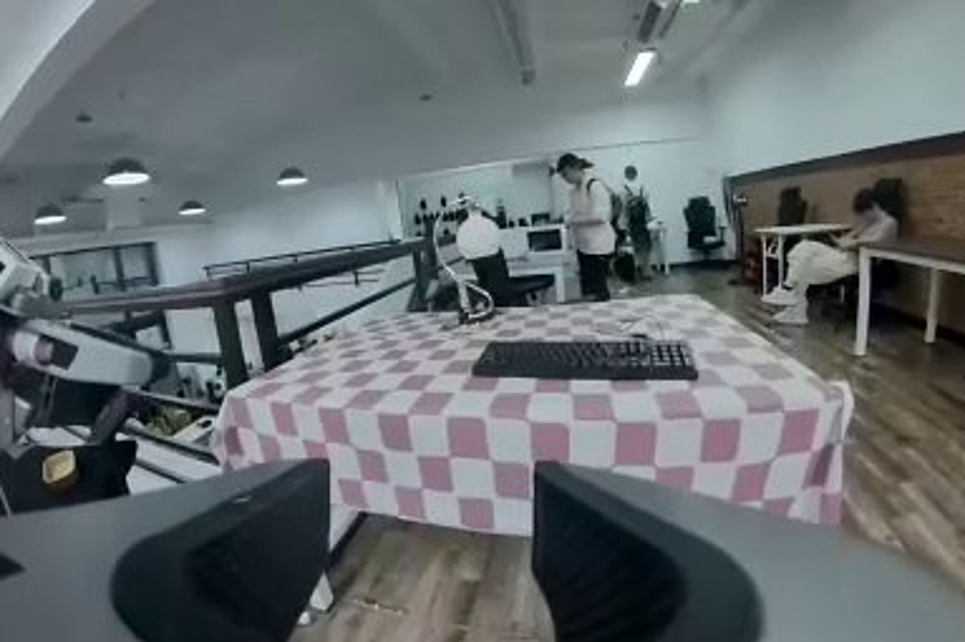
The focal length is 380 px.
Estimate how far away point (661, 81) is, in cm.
539.9
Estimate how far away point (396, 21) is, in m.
3.629
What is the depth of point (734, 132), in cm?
454.3
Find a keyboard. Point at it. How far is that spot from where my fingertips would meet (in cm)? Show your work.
Where the fingertips would meet: pixel (415, 454), depth ≈ 10.7 cm
Keyboard: pixel (583, 358), depth ≈ 72.5 cm
Forward = object depth − fingertip depth = 72.5 − 10.7 = 61.8 cm
Right of the fingertips ≈ 29.6 cm
Down from the fingertips ≈ 11.3 cm
Total distance = √(forward² + right² + down²) = √(61.8² + 29.6² + 11.3²) = 69.4 cm
